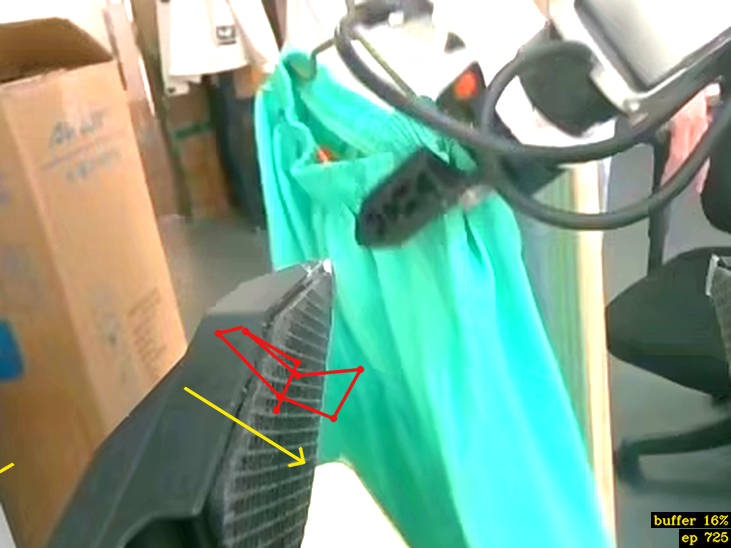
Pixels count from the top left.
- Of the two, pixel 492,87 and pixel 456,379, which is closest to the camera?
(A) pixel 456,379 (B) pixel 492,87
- (B) pixel 492,87
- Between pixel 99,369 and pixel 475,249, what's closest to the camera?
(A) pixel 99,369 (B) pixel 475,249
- (B) pixel 475,249
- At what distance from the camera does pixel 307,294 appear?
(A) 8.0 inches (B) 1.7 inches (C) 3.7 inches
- (C) 3.7 inches
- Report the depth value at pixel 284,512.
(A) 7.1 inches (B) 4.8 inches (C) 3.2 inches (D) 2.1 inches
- (C) 3.2 inches
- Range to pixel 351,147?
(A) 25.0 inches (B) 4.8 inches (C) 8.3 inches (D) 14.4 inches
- (D) 14.4 inches
